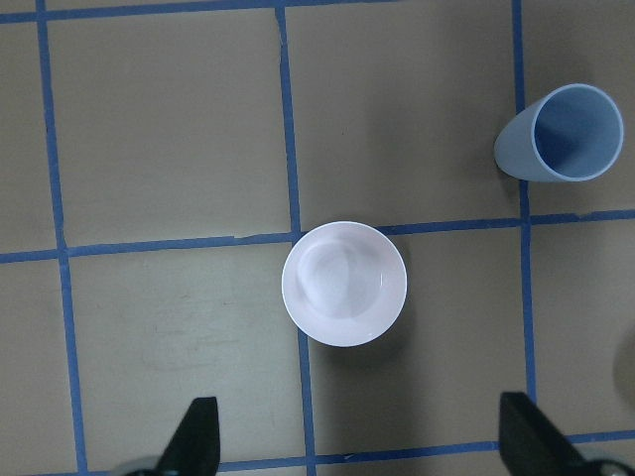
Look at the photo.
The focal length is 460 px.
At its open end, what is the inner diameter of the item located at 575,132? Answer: 0.07 m
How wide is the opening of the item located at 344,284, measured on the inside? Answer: 0.11 m
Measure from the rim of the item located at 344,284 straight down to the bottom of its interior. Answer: 0.04 m
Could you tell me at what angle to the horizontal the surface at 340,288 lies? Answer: 2 degrees
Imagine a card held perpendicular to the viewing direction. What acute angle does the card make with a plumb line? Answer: 87 degrees
